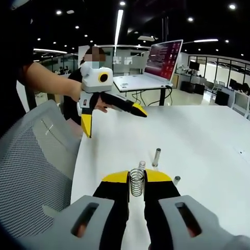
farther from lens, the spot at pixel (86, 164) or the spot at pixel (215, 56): the spot at pixel (215, 56)
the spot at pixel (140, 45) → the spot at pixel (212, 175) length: 626.9 cm
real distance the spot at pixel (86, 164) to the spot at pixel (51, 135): 12.5 cm
